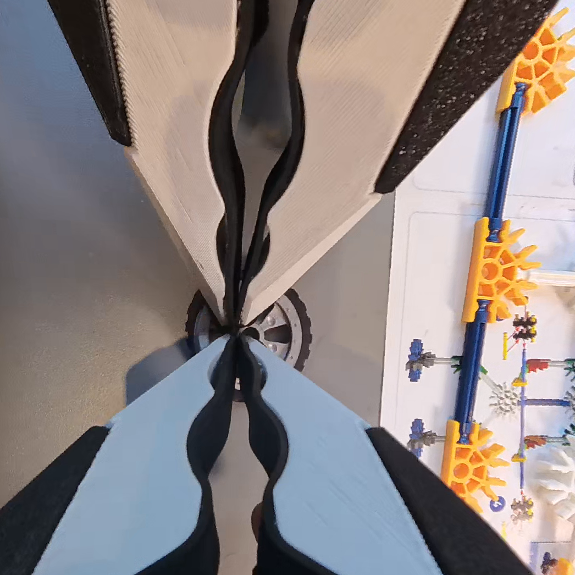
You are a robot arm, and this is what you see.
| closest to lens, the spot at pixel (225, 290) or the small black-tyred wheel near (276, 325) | the spot at pixel (225, 290) |
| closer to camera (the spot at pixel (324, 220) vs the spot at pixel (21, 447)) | the spot at pixel (324, 220) |
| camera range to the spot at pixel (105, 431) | 0.09 metres |
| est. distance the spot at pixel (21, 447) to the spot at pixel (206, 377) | 0.09 metres |
